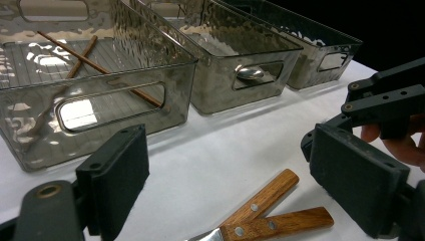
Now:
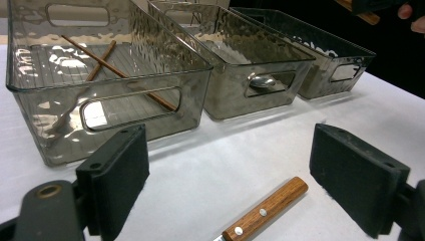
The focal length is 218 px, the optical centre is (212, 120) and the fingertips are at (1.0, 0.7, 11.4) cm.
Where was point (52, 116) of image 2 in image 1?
[26, 119]
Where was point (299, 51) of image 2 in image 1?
[286, 41]
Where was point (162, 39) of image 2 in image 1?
[146, 33]
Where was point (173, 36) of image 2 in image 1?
[156, 29]
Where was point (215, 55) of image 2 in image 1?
[200, 48]
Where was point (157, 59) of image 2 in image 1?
[141, 54]
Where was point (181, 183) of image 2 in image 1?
[170, 181]
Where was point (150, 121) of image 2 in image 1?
[136, 118]
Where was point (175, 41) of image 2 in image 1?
[159, 34]
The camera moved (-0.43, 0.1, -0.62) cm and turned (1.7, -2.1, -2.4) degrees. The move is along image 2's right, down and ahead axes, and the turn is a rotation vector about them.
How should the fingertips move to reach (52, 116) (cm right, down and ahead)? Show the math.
Match in image 1: (26, 119)
Lens distortion: small
With the camera's turn undone = (26, 119) rotated by (-1.7, 2.1, 2.4) degrees = (39, 118)
Shift in x = 39 − 52 = -13 px
Pixels from centre = 39 − 212 = -173 px
Depth = (focal length × move right − pixels from centre × move ahead) / shift = (218 × (-0.43) − (-173) × (-0.62)) / (-13) = (-93.74 − 107.26) / (-13) = -201 / (-13) = 15.5 cm
Right of the camera = (x − centre x) × depth / focal length = (52 − 212) × 15.5 / 218 = -11.4 cm
Down from the camera = (y − centre y) × depth / focal length = (116 − 120) × 15.5 / 218 = -0.3 cm
Offset = (right, down, depth) − fingertips = (-11.4, -0.3, 15.5) − (1.0, 0.7, 11.4) = (-12.4, -1.0, 4.1) cm
Would closing now pinch that exact spot? no
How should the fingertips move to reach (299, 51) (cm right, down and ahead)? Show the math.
Match in image 1: (286, 41)
Lens distortion: small
With the camera's turn undone = (286, 41) rotated by (-1.7, 2.1, 2.4) degrees = (297, 51)
Shift in x = 297 − 299 = -2 px, too small to triangulate
Estimated depth ≈ 31.5 cm
Right of the camera = (x − centre x) × depth / focal length = (299 − 212) × 31.5 / 218 = 12.6 cm
Down from the camera = (y − centre y) × depth / focal length = (51 − 120) × 31.5 / 218 = -10.0 cm
Offset = (right, down, depth) − fingertips = (12.6, -10.0, 31.5) − (1.0, 0.7, 11.4) = (11.6, -10.7, 20.1) cm
Would closing now pinch that exact spot? no
